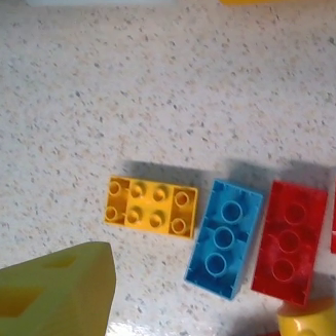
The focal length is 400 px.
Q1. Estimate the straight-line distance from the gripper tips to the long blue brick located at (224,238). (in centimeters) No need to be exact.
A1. 15 cm

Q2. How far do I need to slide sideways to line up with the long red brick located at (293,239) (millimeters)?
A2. 37 mm to the right

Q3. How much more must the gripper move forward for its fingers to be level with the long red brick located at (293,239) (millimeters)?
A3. 103 mm

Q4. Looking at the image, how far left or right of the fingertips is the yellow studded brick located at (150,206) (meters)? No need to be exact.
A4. 0.05 m to the left

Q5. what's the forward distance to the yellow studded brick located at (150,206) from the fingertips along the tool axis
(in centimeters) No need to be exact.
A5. 13 cm

